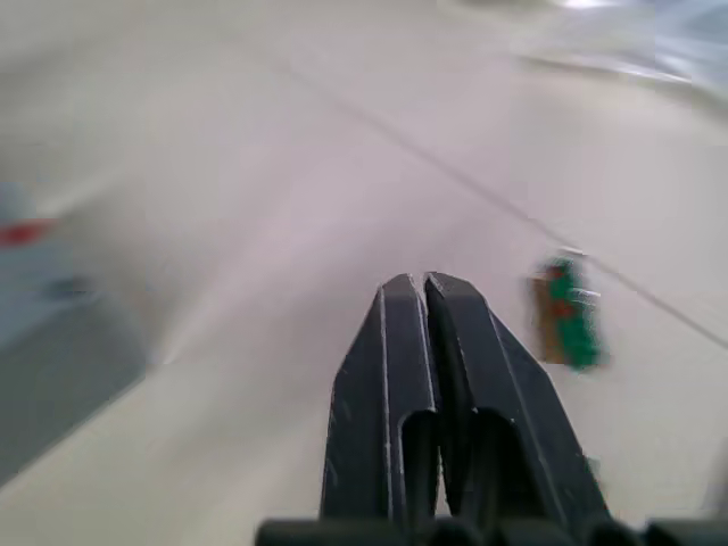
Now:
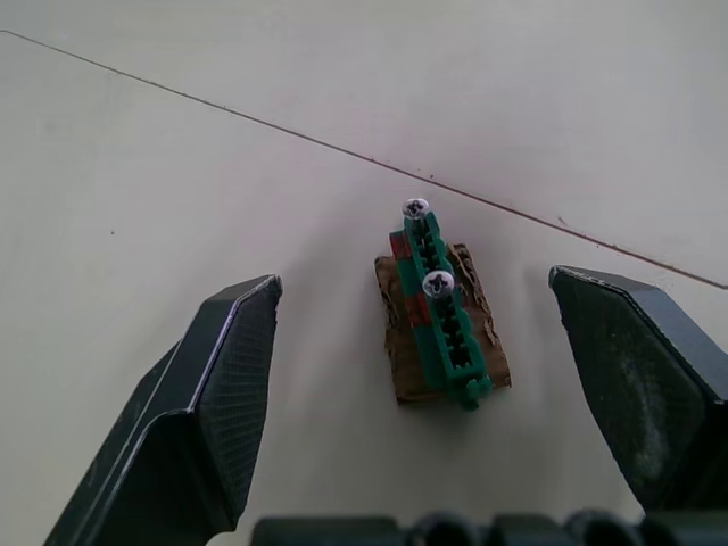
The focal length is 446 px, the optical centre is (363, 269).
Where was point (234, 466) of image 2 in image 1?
on the gripper
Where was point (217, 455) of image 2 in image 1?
on the gripper
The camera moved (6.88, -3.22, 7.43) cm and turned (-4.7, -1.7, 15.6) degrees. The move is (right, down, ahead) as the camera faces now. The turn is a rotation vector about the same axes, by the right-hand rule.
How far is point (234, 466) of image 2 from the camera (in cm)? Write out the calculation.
Match in image 1: it moves with the camera, so can't triangulate
Depth ≈ 6.8 cm
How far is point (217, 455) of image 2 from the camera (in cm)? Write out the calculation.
Match in image 1: it moves with the camera, so can't triangulate
Depth ≈ 6.3 cm
